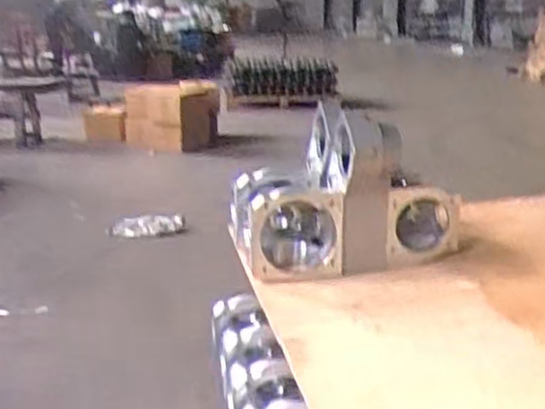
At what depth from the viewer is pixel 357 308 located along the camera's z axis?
1283 mm

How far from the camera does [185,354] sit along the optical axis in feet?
6.421

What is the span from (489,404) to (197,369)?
3.676ft

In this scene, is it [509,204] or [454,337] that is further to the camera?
[509,204]

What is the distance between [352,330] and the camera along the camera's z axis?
46.80 inches

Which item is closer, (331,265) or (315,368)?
(315,368)

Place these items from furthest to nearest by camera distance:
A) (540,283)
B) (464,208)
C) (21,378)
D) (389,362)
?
(21,378) > (464,208) > (540,283) > (389,362)

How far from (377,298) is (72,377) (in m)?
1.153

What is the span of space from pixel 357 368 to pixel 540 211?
964 millimetres

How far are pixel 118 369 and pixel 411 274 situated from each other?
1.046 m

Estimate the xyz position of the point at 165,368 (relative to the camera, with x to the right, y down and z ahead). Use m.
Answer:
(-0.307, 0.470, 1.971)

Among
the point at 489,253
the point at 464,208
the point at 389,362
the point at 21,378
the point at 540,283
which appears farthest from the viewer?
the point at 21,378

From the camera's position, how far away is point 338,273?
146.9cm

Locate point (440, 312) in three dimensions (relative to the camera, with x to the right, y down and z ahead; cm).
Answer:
(30.3, 19.5, 123.0)

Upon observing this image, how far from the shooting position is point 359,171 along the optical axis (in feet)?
4.764

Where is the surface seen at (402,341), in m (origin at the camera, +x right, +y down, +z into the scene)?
(0.211, 0.223, 1.113)

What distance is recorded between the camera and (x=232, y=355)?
159.4 cm

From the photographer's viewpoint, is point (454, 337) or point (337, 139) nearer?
point (454, 337)

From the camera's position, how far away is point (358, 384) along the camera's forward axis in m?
0.996

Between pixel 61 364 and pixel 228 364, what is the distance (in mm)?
775

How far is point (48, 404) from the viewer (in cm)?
198.3

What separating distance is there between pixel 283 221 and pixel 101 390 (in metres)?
0.817

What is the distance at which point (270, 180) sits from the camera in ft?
5.483
